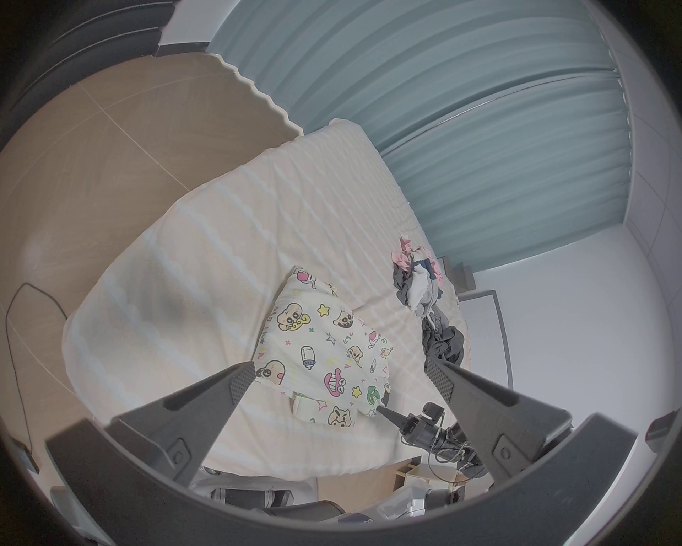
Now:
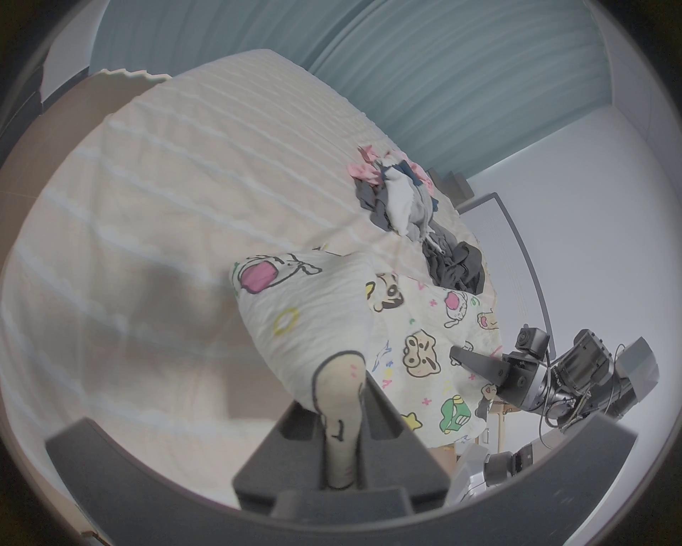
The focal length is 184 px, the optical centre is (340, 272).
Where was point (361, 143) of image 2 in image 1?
[402, 233]
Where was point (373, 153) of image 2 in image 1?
[409, 246]
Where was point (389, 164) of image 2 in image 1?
[418, 259]
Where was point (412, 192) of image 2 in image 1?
[427, 284]
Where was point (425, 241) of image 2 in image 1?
[425, 318]
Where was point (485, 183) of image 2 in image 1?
[488, 280]
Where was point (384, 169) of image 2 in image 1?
[414, 262]
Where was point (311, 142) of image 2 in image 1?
[376, 231]
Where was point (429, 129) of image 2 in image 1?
[454, 225]
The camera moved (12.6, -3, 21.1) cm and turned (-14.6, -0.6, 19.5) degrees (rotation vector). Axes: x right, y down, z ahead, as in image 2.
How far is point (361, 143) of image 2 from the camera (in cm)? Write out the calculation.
Match in image 1: (402, 233)
Lens distortion: too large to triangulate
Depth by eye ≈ 60.6 cm
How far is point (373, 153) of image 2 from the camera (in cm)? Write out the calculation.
Match in image 1: (409, 246)
Lens distortion: too large to triangulate
Depth by eye ≈ 55.0 cm
